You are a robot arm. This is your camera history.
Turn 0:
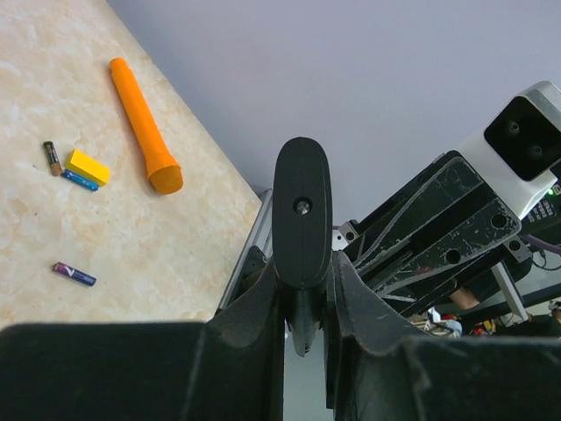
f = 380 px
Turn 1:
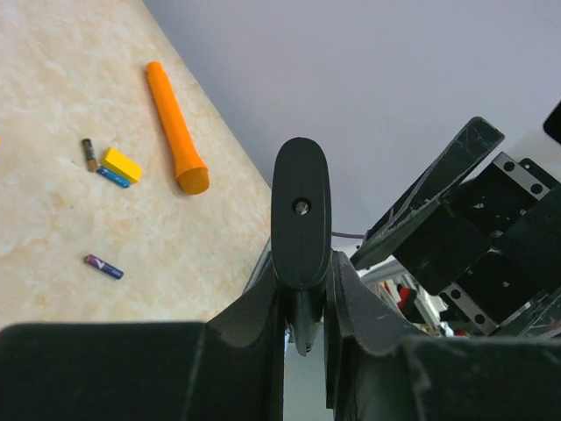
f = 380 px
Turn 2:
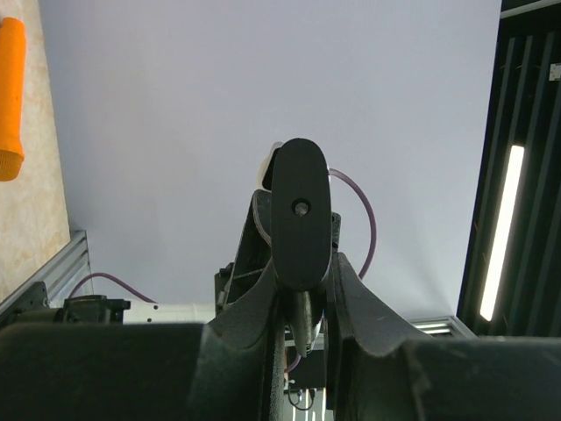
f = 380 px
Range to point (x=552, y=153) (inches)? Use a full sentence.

Relative to the camera, point (x=552, y=153) sits at a depth of 76.1in.

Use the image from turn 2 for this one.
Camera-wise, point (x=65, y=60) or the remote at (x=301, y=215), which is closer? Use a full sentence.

Of point (x=65, y=60) and the remote at (x=301, y=215), nearest the camera position is the remote at (x=301, y=215).

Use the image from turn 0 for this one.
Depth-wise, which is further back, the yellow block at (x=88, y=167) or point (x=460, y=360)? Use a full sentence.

Comparing the yellow block at (x=88, y=167) with point (x=460, y=360), the object at greater depth is the yellow block at (x=88, y=167).

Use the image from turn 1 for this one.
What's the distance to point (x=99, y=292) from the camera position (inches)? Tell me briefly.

The estimated depth of point (x=99, y=292) from the camera is 17.0in.

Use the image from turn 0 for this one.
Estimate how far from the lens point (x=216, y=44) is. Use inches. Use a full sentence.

From the look of it, point (x=216, y=44) is 29.9in from the camera.

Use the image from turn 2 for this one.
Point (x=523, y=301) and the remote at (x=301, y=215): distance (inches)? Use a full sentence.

Measured in 3D, the distance from point (x=523, y=301) to the remote at (x=301, y=215) is 105.1in.

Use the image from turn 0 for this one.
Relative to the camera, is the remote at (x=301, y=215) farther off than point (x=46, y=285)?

no

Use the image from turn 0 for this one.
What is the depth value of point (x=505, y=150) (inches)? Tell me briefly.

The distance from the camera to point (x=505, y=150) is 8.4in.

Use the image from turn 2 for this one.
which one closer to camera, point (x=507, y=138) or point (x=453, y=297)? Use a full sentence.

Checking point (x=507, y=138) against point (x=453, y=297), the one with less depth is point (x=453, y=297).

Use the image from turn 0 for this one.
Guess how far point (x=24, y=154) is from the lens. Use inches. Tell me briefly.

The camera sees point (x=24, y=154) at a depth of 17.5in.

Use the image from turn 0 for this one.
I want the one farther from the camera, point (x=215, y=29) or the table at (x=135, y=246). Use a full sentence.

Given point (x=215, y=29) and the table at (x=135, y=246), the farther one from the lens is point (x=215, y=29).

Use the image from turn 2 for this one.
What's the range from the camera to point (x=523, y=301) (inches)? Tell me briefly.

The distance from the camera to point (x=523, y=301) is 87.5in.

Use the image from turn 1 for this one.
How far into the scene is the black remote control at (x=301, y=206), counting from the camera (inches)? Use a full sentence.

The camera depth at the black remote control at (x=301, y=206) is 3.7in.

